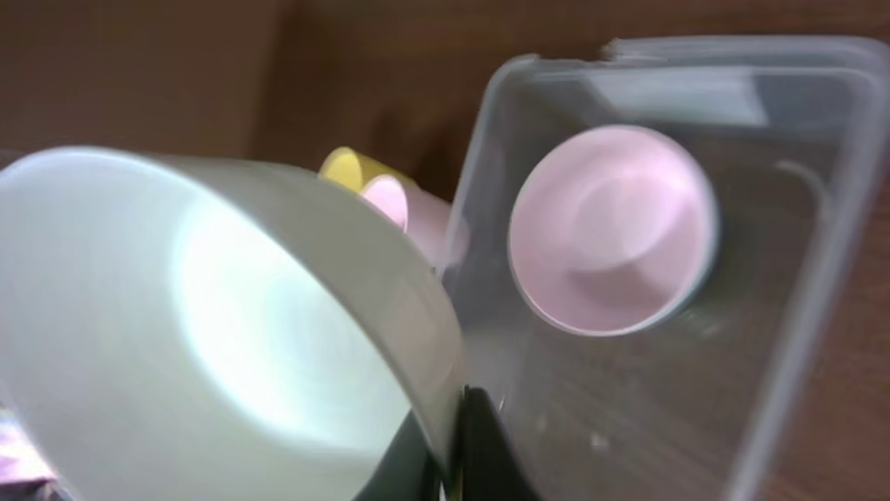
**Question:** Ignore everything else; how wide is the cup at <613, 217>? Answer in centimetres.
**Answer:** 11.3 centimetres

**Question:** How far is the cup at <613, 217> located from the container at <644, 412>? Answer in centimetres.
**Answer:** 12.4 centimetres

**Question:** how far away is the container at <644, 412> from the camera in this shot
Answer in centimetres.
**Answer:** 28.0 centimetres

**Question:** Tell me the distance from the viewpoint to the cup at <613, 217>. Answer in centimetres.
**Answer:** 27.0 centimetres

